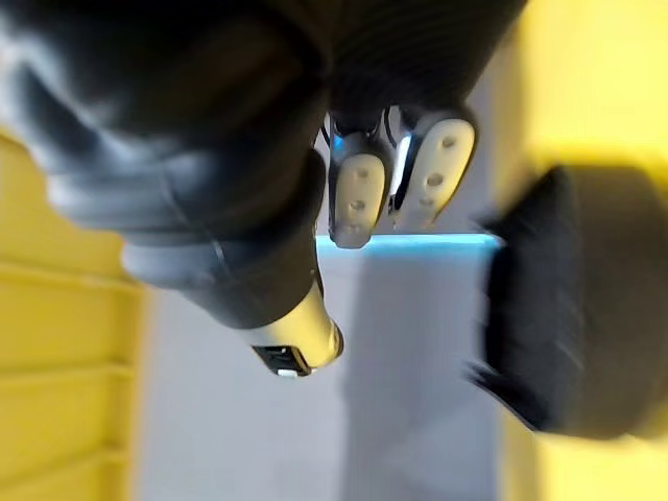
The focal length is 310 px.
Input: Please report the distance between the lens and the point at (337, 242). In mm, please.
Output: 136 mm.
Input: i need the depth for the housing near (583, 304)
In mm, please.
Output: 109 mm.
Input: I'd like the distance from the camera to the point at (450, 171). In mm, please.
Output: 104 mm.
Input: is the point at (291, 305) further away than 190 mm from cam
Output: No.
